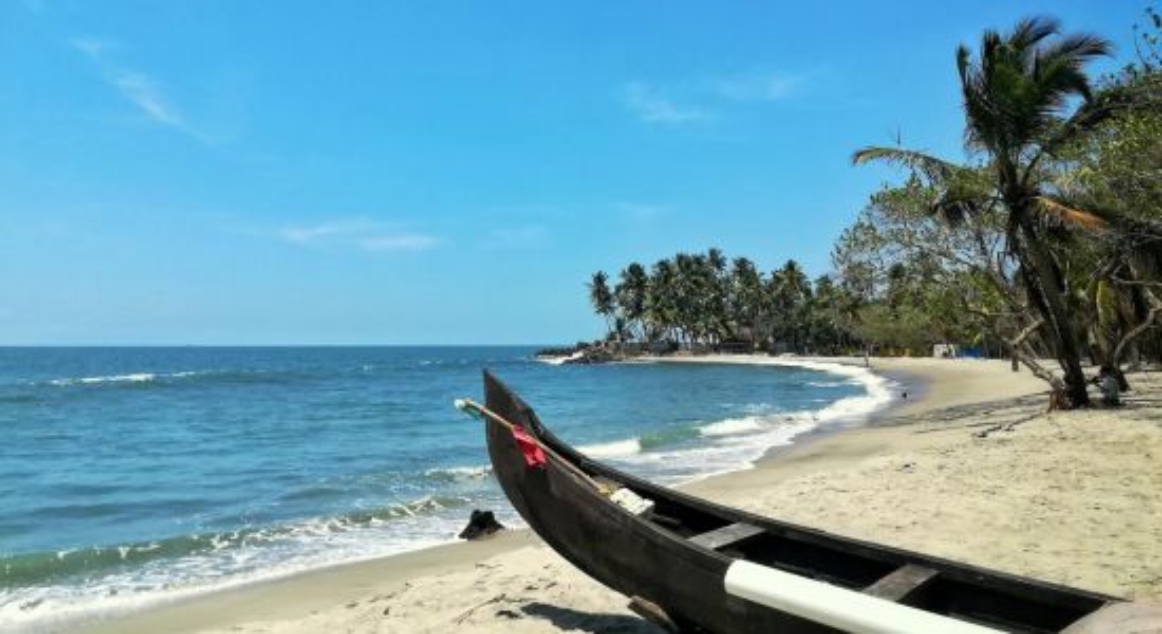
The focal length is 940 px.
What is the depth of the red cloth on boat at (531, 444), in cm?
601.0
